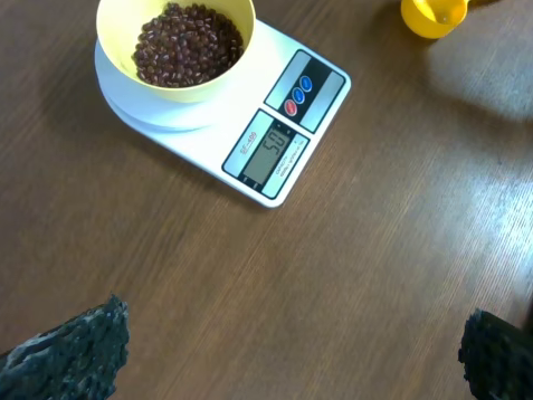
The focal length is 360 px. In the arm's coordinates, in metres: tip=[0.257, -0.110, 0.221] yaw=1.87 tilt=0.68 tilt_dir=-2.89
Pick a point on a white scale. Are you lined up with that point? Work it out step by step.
White scale: pixel (247, 135)
Where the gripper would land if lowered straight down: (288, 295)
Offset right in the image ≈ -0.039 m
Offset up in the image ≈ 0.140 m
Image right, in the arm's axes = (cos(yaw), sin(yaw)) = (cos(1.87), sin(1.87)) = (-0.295, 0.956)
Image up, in the arm's axes = (-sin(yaw), cos(yaw)) = (-0.956, -0.295)
Move = offset right * image right + offset up * image up = -0.039 * (-0.295, 0.956) + 0.140 * (-0.956, -0.295) = (-0.122, -0.079) m
Target = tip + move = (0.257, -0.110) + (-0.122, -0.079) = (0.135, -0.189) m
Distance to move = sqrt((-0.122)^2 + (-0.079)^2) = 0.145 m
Lined up (within 0.02 m)? 0.145 >= 0.02, so no
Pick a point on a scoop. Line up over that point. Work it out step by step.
Scoop: pixel (432, 15)
Where the gripper would land if lowered straight down: (288, 295)
Offset right in the image ≈ 0.145 m
Offset up in the image ≈ 0.282 m
Image right, in the arm's axes = (cos(yaw), sin(yaw)) = (cos(1.87), sin(1.87)) = (-0.295, 0.956)
Image up, in the arm's axes = (-sin(yaw), cos(yaw)) = (-0.956, -0.295)
Move = offset right * image right + offset up * image up = 0.145 * (-0.295, 0.956) + 0.282 * (-0.956, -0.295) = (-0.312, 0.055) m
Target = tip + move = (0.257, -0.110) + (-0.312, 0.055) = (-0.055, -0.055) m
Distance to move = sqrt((-0.312)^2 + 0.055^2) = 0.317 m
Lined up before the move (within 0.02 m)? 0.317 >= 0.02, so no
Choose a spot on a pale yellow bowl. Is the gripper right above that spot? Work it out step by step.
Pale yellow bowl: pixel (125, 13)
Where the gripper would land if lowered straight down: (288, 295)
Offset right in the image ≈ -0.137 m
Offset up in the image ≈ 0.224 m
Image right, in the arm's axes = (cos(yaw), sin(yaw)) = (cos(1.87), sin(1.87)) = (-0.295, 0.956)
Image up, in the arm's axes = (-sin(yaw), cos(yaw)) = (-0.956, -0.295)
Move = offset right * image right + offset up * image up = -0.137 * (-0.295, 0.956) + 0.224 * (-0.956, -0.295) = (-0.174, -0.197) m
Target = tip + move = (0.257, -0.110) + (-0.174, -0.197) = (0.083, -0.307) m
Distance to move = sqrt((-0.174)^2 + (-0.197)^2) = 0.263 m
Lined up (within 0.02 m)? 0.263 >= 0.02, so no
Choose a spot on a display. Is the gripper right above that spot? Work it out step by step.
Display: pixel (274, 143)
Where the gripper would land if lowered straight down: (288, 295)
Offset right in the image ≈ -0.015 m
Offset up in the image ≈ 0.134 m
Image right, in the arm's axes = (cos(yaw), sin(yaw)) = (cos(1.87), sin(1.87)) = (-0.295, 0.956)
Image up, in the arm's axes = (-sin(yaw), cos(yaw)) = (-0.956, -0.295)
Move = offset right * image right + offset up * image up = -0.015 * (-0.295, 0.956) + 0.134 * (-0.956, -0.295) = (-0.124, -0.054) m
Target = tip + move = (0.257, -0.110) + (-0.124, -0.054) = (0.133, -0.164) m
Distance to move = sqrt((-0.124)^2 + (-0.054)^2) = 0.135 m
Lined up (within 0.02 m)? 0.135 >= 0.02, so no
